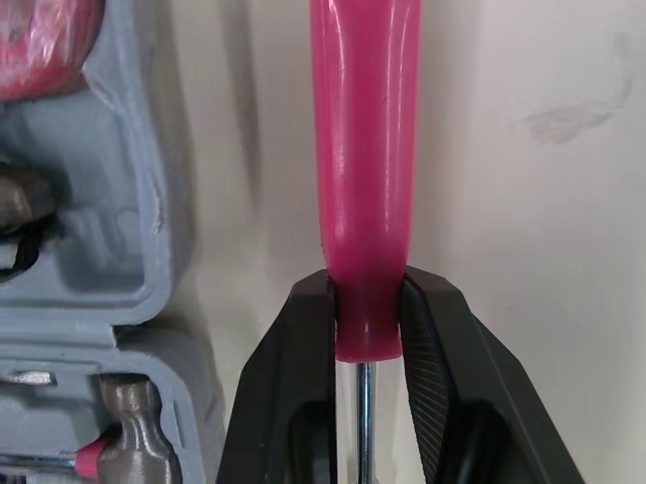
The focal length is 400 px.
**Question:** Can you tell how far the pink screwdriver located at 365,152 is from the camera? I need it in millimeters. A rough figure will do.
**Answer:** 80 mm

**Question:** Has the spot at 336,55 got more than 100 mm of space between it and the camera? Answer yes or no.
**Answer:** No

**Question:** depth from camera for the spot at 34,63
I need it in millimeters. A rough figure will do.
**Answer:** 78 mm

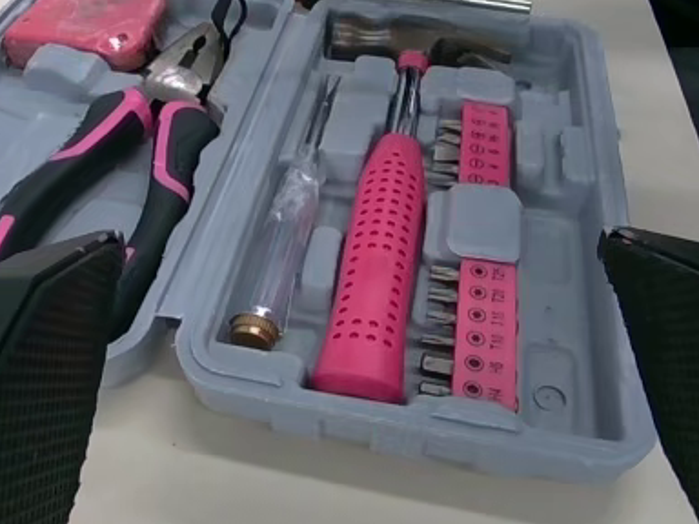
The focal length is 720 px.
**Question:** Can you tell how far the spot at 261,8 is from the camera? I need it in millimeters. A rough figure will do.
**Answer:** 307 mm

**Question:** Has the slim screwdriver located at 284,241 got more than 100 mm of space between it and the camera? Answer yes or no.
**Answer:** Yes

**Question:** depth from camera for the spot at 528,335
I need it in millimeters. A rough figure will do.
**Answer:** 207 mm

